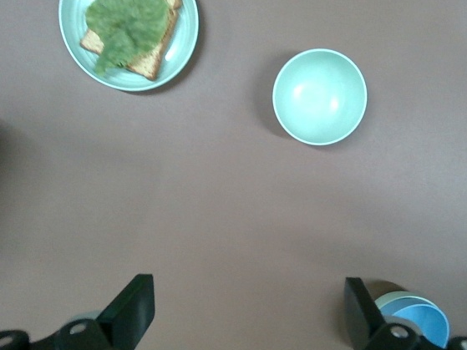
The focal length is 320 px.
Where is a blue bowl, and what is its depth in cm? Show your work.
Pixel: (320, 93)
Edge pixels: (319, 48), (319, 144)
Apparent size = 144 − 48 = 96 px
Actual size ≈ 13.6 cm
Distance = focal length × actual size / apparent size = 320 × 13.6 / 96 = 45.3 cm
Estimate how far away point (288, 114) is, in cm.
49.4
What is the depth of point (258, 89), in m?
0.510
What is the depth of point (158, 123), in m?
0.512
